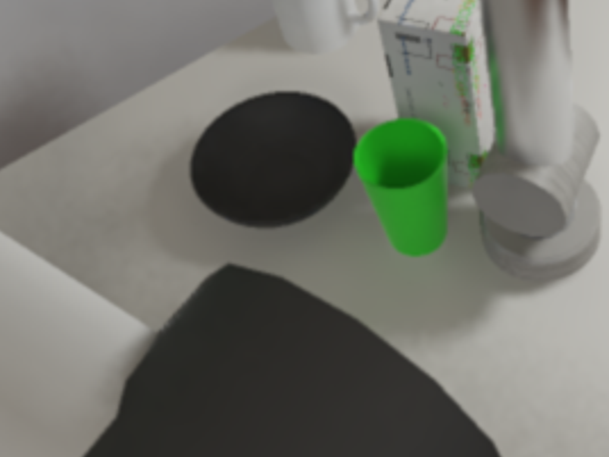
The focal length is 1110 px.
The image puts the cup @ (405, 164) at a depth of 94.0 centimeters.
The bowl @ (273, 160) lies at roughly 104.5 centimeters from the camera.
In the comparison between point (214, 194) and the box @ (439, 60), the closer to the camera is the box @ (439, 60).
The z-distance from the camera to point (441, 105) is 90.1 centimeters.
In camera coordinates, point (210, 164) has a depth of 103.1 centimeters.
